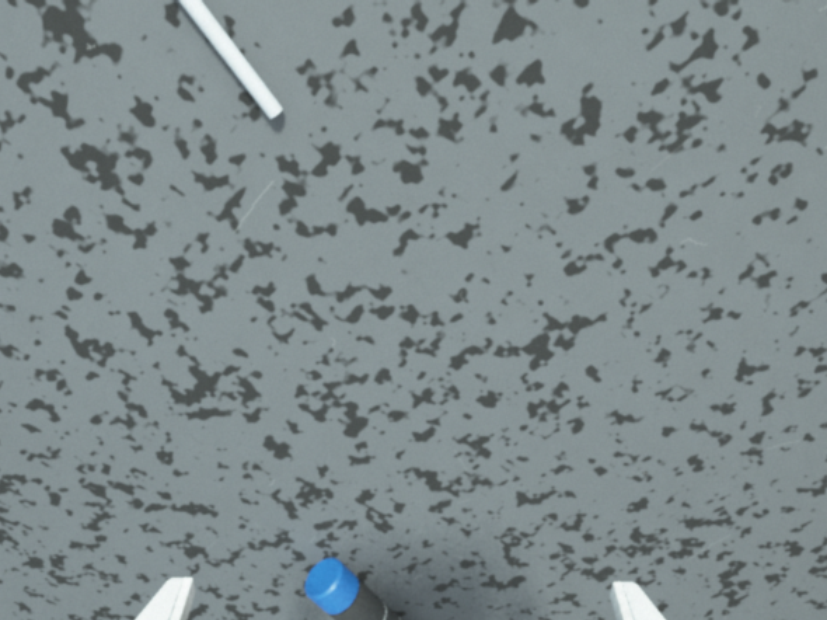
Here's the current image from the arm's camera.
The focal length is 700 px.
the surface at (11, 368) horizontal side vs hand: left
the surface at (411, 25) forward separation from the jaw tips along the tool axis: 3.7 in
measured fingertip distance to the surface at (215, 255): 4.4 in
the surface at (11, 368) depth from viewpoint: 8.9 in
